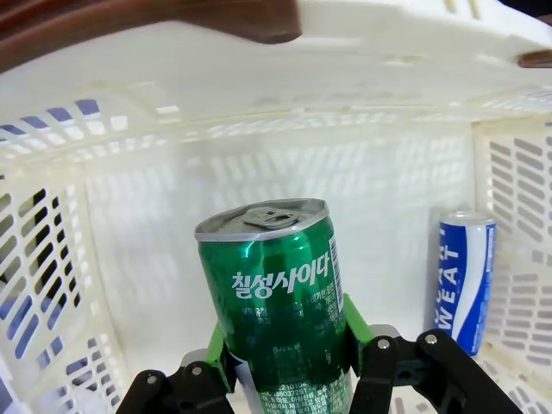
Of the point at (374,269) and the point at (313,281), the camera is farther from the point at (374,269).
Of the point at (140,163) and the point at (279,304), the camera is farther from the point at (140,163).
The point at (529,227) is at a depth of 0.21 m.
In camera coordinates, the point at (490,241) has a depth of 0.22 m.
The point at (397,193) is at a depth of 0.25 m.
